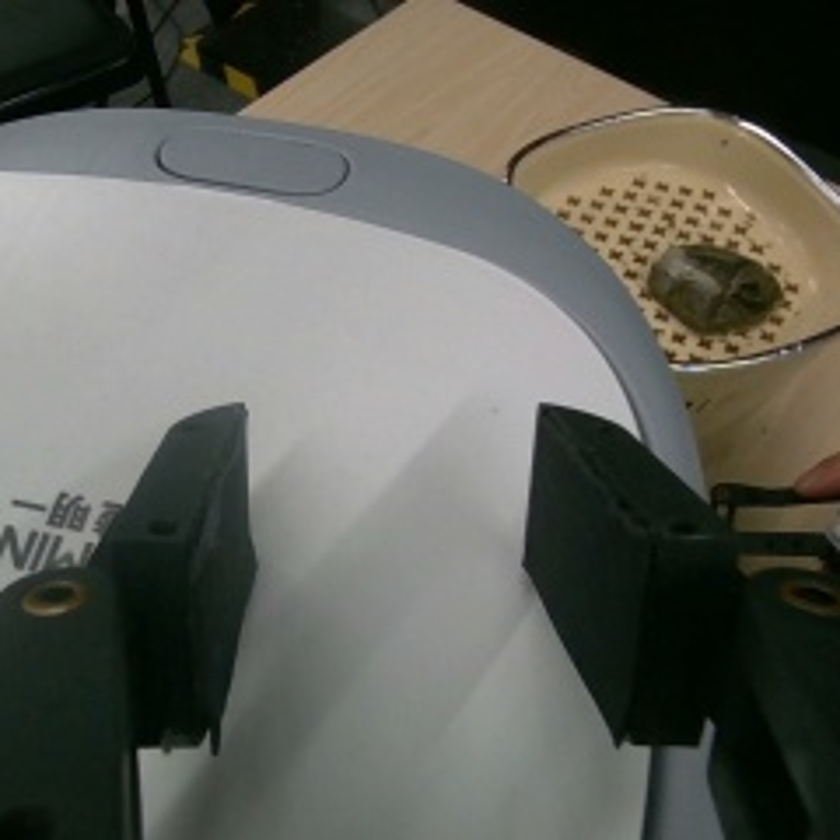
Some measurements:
How far should the jaws open to grab the soaked tea bag in centimeters? Digits only.
=> 5.1
